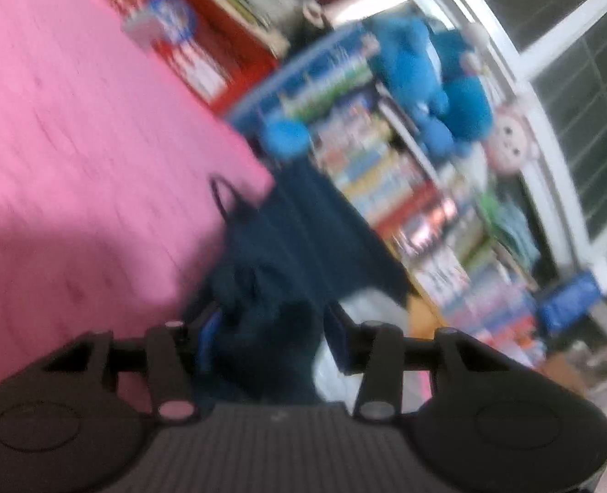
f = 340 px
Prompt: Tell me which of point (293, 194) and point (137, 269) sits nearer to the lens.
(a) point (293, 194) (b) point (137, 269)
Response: b

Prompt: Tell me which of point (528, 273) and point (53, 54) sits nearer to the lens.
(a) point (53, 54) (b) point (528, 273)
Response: a

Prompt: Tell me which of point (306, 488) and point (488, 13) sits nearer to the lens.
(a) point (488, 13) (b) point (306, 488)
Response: b

